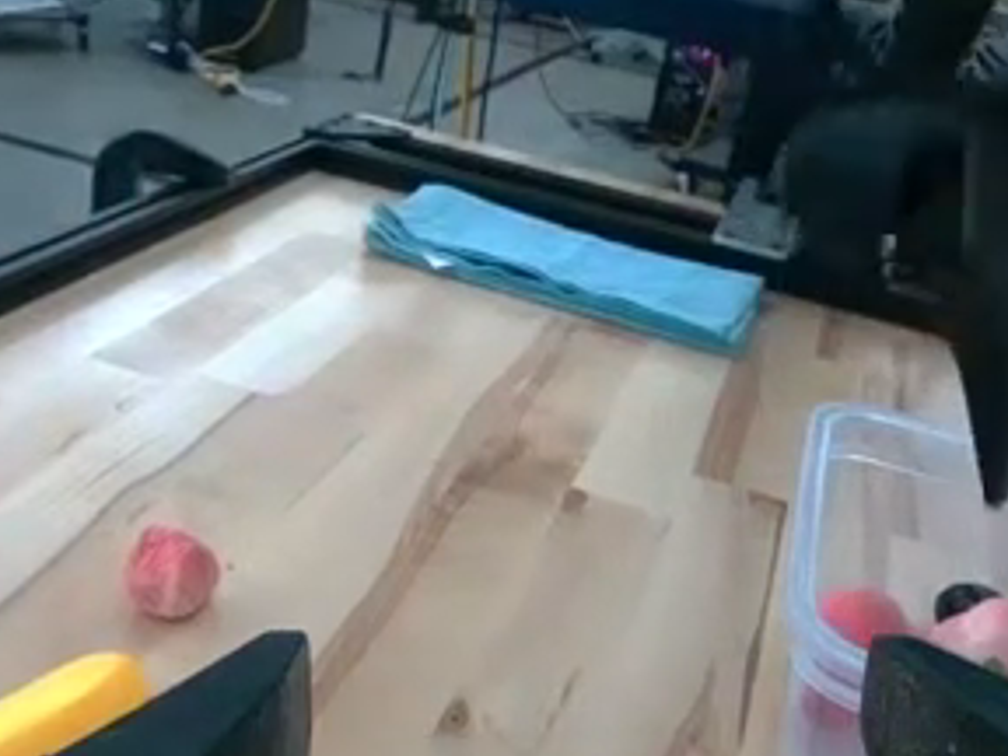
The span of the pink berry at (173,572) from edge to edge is 0.028 m.
